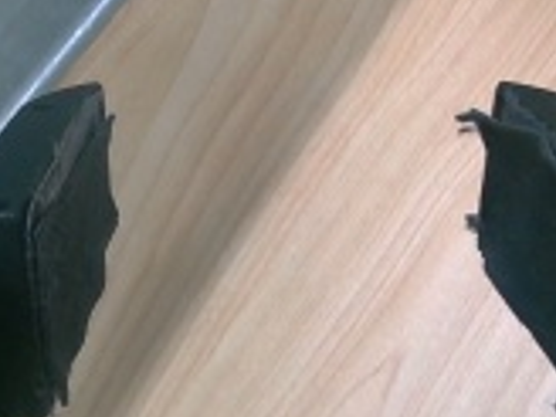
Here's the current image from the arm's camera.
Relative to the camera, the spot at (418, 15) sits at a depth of 27 centimetres.
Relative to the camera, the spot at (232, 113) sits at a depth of 26 centimetres.
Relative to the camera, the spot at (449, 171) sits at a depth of 26 centimetres.
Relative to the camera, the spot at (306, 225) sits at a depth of 25 centimetres.
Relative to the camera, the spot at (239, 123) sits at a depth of 26 centimetres.
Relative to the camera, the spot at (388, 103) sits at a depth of 26 centimetres.
